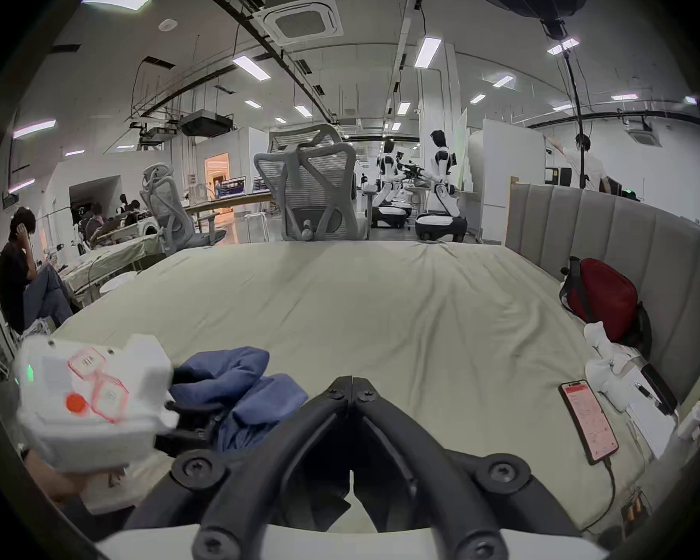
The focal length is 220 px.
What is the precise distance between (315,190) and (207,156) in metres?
7.682

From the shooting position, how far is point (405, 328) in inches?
17.03

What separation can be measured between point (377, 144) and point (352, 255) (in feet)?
24.805

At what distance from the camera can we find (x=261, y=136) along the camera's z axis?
5986 mm

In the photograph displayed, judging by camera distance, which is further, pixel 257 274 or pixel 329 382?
pixel 257 274

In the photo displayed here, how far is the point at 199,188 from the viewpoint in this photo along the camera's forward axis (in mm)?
1852

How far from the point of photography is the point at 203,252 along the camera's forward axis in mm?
1082

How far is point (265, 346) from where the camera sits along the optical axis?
393 millimetres

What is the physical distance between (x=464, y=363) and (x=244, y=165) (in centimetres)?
760.1

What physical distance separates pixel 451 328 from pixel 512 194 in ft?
2.997

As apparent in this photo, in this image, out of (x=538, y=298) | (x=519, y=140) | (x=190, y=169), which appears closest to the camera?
(x=538, y=298)

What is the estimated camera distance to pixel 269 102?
18.079 ft

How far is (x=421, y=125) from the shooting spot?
4.657 meters

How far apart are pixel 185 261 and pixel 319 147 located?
0.876 meters

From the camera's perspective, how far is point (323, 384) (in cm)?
31.2

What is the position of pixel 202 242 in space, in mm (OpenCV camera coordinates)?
(-1260, -326, 1603)

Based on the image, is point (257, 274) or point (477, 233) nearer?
point (257, 274)

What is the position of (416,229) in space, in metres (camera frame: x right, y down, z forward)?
(0.924, -0.708, 2.922)

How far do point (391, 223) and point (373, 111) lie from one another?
565.0cm

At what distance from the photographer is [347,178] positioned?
0.965 m

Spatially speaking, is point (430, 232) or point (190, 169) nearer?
point (430, 232)

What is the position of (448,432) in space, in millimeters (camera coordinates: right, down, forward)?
(126, 196, 221)

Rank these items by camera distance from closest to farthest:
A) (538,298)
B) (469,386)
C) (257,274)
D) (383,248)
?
1. (469,386)
2. (538,298)
3. (257,274)
4. (383,248)
